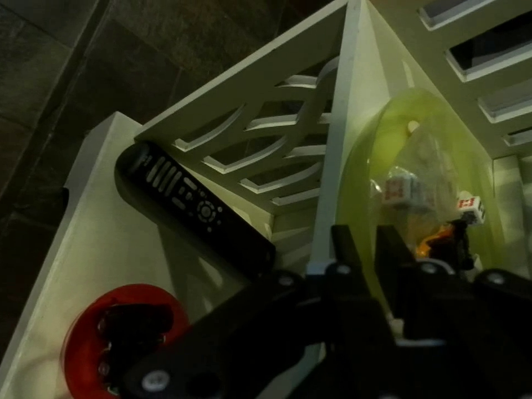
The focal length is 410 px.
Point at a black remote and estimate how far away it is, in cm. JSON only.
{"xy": [146, 167], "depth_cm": 42.1}
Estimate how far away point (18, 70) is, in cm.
56.7
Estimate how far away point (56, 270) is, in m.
0.364
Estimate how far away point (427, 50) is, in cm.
28.1
